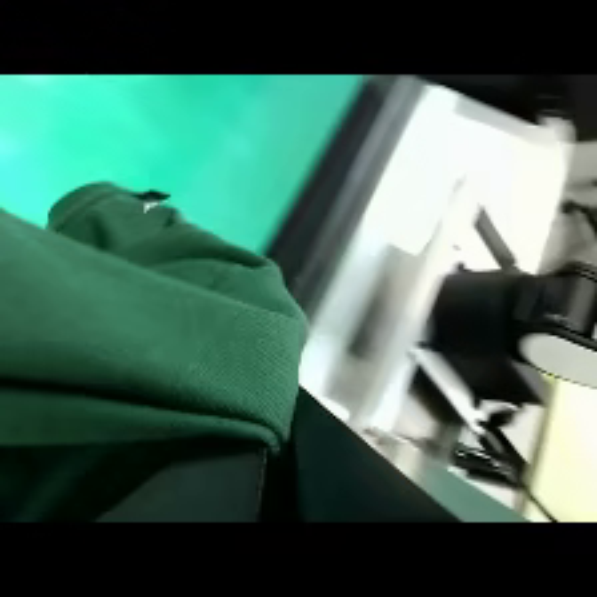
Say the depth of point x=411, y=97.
In camera coordinates, point x=411, y=97 has a depth of 704 mm.

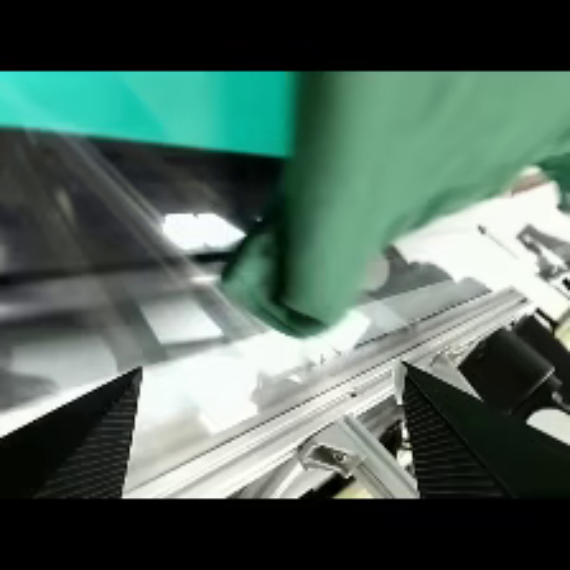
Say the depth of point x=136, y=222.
In camera coordinates, point x=136, y=222 has a depth of 184 mm.

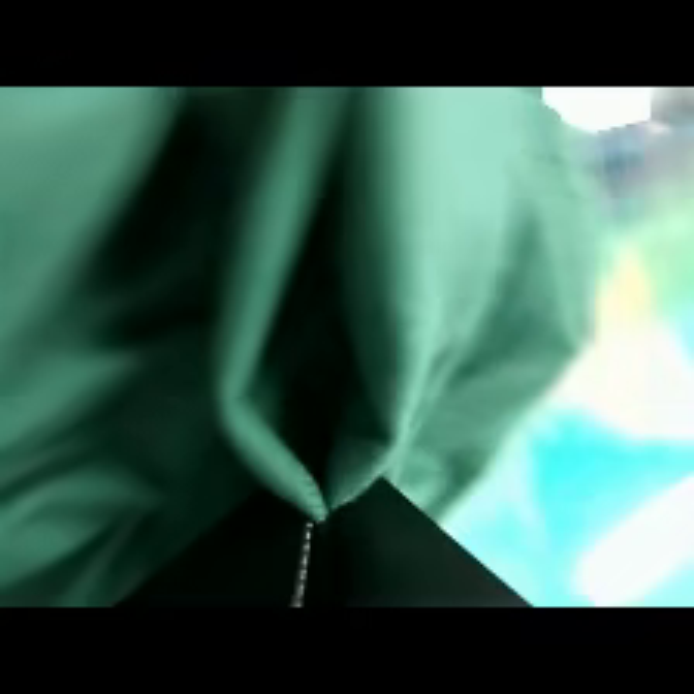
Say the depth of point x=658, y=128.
In camera coordinates, point x=658, y=128 has a depth of 363 mm.

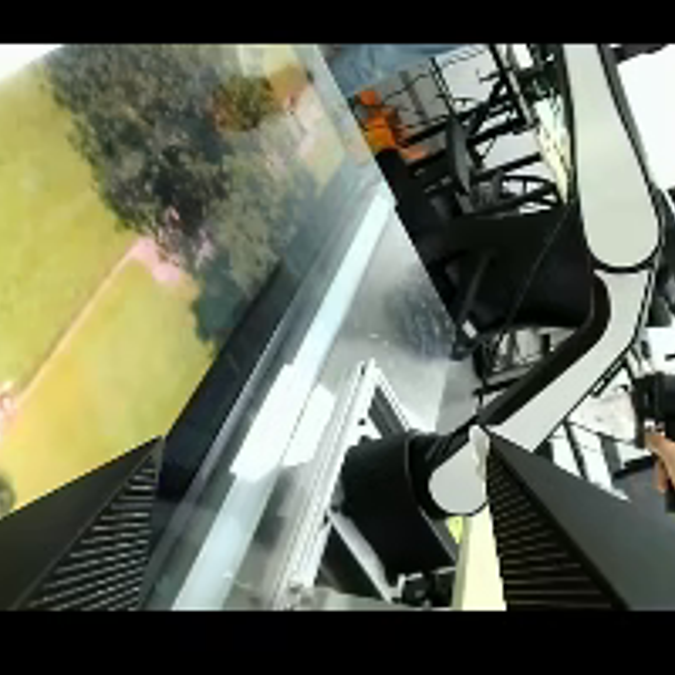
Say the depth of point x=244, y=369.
In camera coordinates, point x=244, y=369 has a depth of 755 mm.

